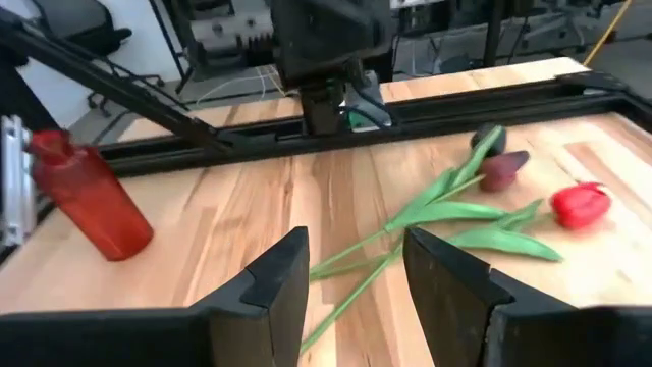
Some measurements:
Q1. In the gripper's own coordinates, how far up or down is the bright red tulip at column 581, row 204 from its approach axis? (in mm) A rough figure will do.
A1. Go 57 millimetres down.

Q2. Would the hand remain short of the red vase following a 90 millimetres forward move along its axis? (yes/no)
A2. Yes.

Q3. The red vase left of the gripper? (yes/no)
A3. Yes.

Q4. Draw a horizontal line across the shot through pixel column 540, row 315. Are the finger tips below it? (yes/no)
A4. No.

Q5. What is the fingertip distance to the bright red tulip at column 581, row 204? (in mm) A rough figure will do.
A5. 259 millimetres, roughly.

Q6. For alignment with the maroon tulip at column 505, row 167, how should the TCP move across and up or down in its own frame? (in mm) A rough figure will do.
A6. Go 156 millimetres right and 41 millimetres down.

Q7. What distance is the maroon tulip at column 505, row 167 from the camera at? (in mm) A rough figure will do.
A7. The depth is 318 millimetres.

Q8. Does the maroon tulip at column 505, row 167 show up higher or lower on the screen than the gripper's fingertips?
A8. The maroon tulip at column 505, row 167 is higher in the shot.

